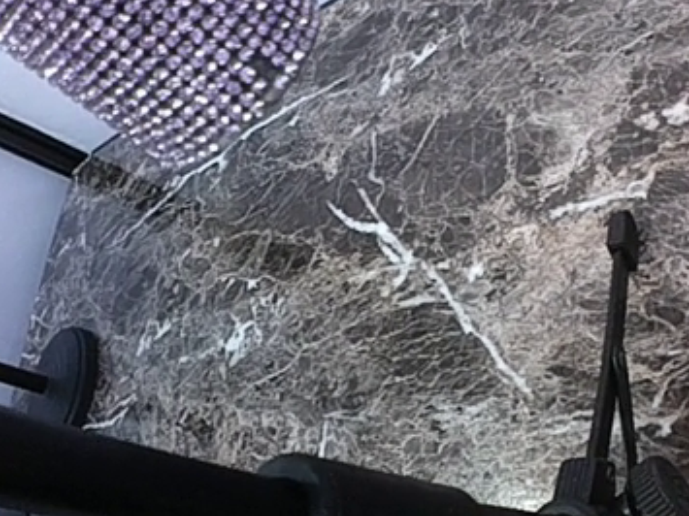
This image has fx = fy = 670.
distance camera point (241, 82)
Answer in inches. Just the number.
3.4
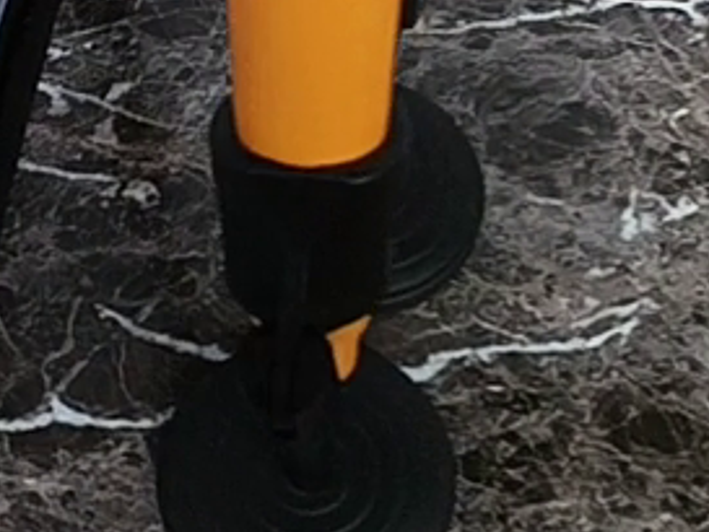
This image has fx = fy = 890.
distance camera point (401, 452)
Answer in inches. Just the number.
13.0
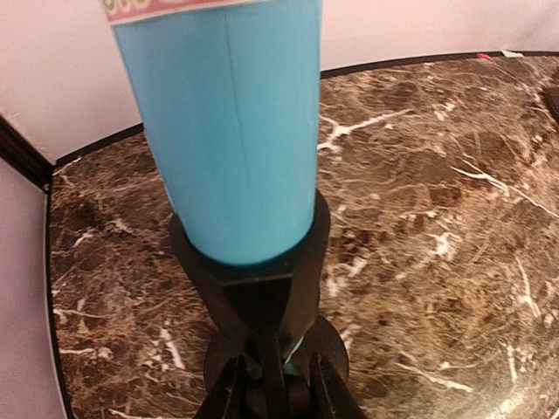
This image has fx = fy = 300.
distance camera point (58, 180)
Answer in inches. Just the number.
12.3
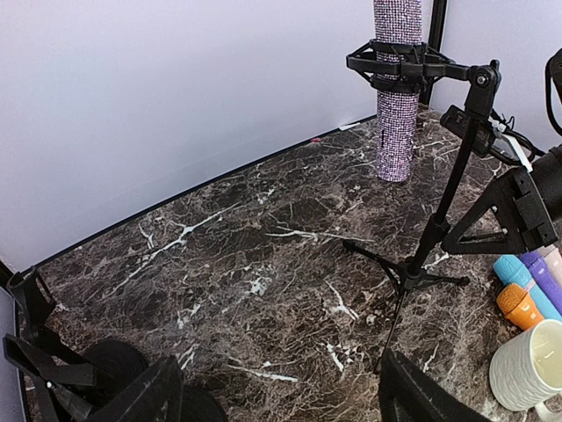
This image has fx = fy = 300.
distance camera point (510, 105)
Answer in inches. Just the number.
23.7
